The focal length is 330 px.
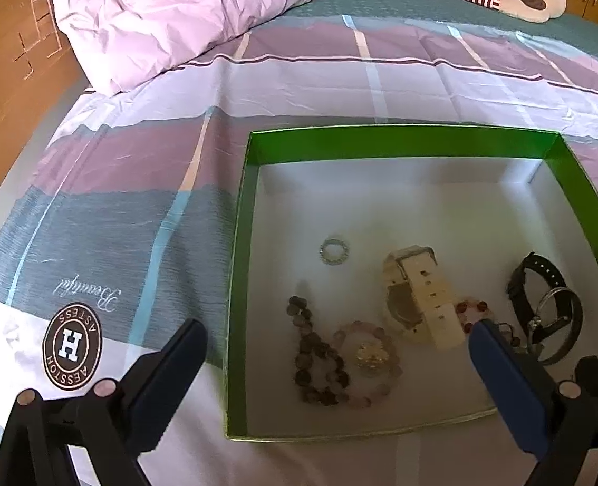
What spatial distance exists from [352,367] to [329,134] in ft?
0.557

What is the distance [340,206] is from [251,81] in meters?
0.257

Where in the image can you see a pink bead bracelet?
(371, 358)

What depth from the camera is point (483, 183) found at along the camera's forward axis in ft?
0.897

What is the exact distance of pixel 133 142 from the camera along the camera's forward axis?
36.6cm

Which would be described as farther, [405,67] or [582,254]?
[405,67]

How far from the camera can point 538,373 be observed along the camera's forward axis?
0.205 feet

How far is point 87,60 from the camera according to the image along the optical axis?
1.288 ft

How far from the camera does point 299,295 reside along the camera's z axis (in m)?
0.240

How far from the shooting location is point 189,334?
9.2 cm

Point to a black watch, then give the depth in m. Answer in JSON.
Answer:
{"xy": [534, 287], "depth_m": 0.217}

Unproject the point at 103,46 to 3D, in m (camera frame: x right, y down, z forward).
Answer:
(-0.334, -0.312, 0.387)

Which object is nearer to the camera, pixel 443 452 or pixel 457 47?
pixel 443 452

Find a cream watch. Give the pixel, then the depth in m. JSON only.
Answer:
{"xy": [421, 298], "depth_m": 0.171}

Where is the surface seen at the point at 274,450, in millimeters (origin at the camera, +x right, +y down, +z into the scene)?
(-20, 136, 182)

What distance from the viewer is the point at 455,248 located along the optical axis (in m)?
0.246

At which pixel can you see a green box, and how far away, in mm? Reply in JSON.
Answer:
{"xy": [405, 141], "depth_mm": 238}

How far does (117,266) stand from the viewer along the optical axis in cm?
26.9

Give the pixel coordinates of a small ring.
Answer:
[334,251]

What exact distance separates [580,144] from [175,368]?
49.7 cm

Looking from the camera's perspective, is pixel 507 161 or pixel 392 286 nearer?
pixel 392 286

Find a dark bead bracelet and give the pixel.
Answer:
[310, 353]

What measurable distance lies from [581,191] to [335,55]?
396mm
